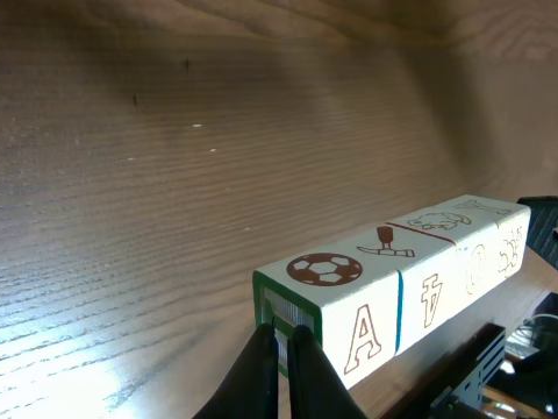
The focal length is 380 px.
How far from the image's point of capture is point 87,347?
0.660 feet

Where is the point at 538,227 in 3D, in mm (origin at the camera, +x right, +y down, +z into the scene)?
(114, 8, 162)

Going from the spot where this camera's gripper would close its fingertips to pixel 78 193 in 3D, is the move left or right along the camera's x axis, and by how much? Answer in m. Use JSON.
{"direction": "left", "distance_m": 0.101}

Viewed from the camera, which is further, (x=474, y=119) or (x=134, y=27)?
(x=474, y=119)

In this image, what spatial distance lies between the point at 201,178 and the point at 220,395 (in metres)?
0.182

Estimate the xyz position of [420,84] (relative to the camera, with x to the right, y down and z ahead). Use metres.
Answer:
(0.140, -0.124, 0.371)

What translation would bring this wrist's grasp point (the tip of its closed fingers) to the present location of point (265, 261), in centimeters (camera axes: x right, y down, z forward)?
(-1.0, 0.3, 17.7)

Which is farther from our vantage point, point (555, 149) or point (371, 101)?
point (555, 149)

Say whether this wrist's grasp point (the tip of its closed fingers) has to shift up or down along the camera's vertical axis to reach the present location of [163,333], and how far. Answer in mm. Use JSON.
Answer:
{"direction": "down", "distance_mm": 41}

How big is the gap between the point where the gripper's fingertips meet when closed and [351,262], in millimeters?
31

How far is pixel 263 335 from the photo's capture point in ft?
0.279

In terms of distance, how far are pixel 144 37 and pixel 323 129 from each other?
14.4 cm

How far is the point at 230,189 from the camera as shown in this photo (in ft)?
0.807

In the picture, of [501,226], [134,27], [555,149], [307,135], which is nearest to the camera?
[501,226]

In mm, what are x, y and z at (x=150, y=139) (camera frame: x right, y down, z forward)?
(-71, -39, 209)

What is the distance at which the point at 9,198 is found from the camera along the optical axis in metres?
0.172

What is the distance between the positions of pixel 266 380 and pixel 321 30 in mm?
271

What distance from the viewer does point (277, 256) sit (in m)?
0.279

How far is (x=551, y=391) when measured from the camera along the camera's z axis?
135.1 cm

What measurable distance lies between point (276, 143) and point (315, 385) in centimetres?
21.6

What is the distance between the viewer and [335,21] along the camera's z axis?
288 mm

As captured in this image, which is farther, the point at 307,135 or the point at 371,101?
the point at 371,101

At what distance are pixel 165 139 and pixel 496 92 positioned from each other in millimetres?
455

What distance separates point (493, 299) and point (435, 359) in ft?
0.567

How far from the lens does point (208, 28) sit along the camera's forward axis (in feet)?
0.732

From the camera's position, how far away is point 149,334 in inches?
8.75

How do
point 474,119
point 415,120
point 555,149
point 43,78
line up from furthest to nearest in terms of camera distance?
1. point 555,149
2. point 474,119
3. point 415,120
4. point 43,78
